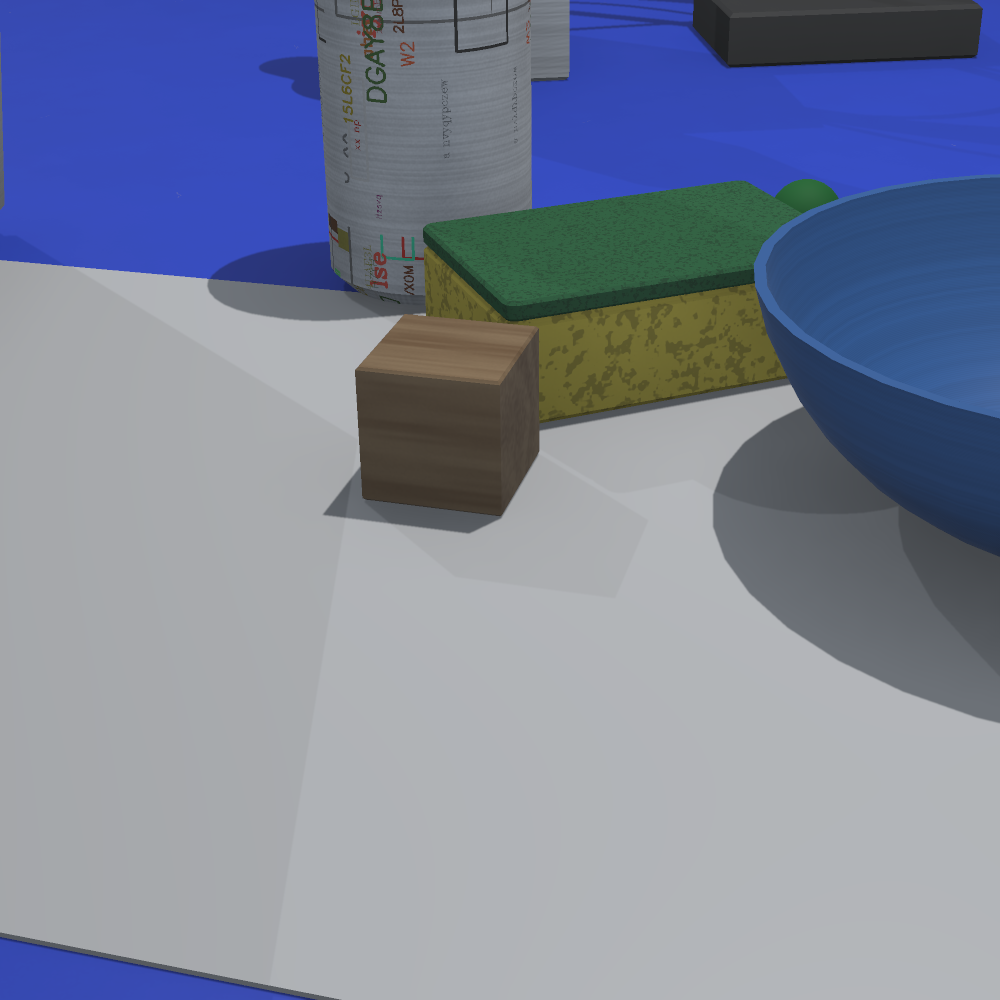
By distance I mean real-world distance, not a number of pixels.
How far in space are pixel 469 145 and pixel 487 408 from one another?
0.15 meters

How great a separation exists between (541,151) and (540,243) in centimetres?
23.4

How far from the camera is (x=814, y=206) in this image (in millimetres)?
601

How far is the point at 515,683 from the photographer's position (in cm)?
37.5

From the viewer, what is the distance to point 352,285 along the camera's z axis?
58.0cm

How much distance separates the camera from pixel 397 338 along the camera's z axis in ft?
1.48

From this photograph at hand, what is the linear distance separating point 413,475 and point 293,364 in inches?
4.11

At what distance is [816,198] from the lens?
602 millimetres

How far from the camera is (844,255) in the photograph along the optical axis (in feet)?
1.57

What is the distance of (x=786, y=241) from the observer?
45.4cm

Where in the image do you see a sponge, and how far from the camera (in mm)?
(619, 291), 480 mm

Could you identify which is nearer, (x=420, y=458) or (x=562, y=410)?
(x=420, y=458)

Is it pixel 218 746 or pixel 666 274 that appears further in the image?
pixel 666 274

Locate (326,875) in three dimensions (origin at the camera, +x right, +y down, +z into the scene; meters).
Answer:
(-0.033, 0.070, 0.320)

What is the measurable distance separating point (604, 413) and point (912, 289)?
9.5cm

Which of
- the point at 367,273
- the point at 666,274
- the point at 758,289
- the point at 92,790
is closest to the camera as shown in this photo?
the point at 92,790

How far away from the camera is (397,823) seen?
33.3 cm

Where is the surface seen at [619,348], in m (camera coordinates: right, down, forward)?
(0.034, -0.043, 0.488)
